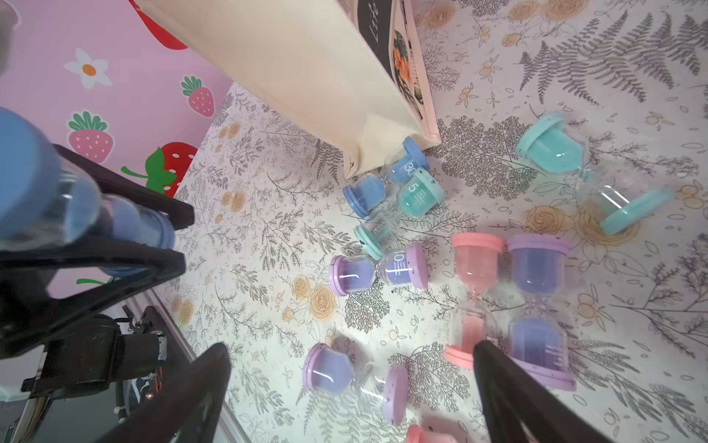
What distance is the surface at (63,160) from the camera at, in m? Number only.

0.090

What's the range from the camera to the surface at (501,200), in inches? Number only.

10.0

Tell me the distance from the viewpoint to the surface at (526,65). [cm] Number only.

28.3

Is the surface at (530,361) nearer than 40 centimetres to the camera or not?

yes

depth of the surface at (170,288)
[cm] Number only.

49.3

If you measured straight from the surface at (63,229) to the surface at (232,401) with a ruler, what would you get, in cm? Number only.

34.1

